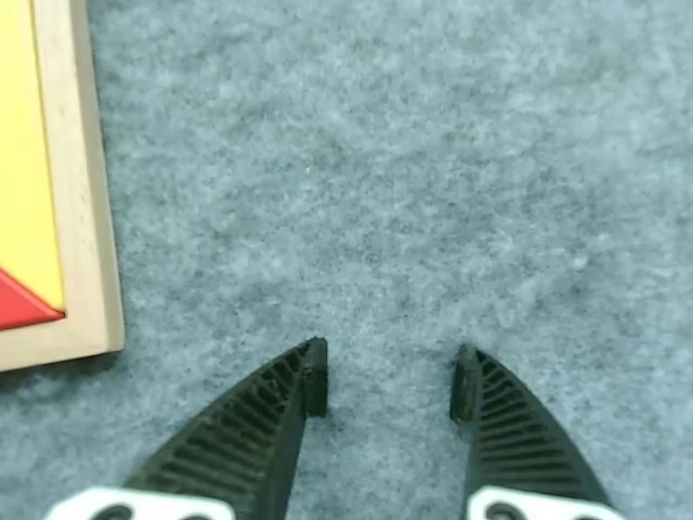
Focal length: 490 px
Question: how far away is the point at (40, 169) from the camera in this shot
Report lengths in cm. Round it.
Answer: 12 centimetres

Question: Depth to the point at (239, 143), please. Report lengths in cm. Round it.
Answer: 13 centimetres

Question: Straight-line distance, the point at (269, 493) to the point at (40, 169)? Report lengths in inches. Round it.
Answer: 4 inches

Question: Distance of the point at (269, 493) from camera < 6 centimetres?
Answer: No

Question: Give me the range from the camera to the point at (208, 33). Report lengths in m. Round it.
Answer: 0.13 metres

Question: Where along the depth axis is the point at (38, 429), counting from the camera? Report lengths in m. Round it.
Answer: 0.13 metres

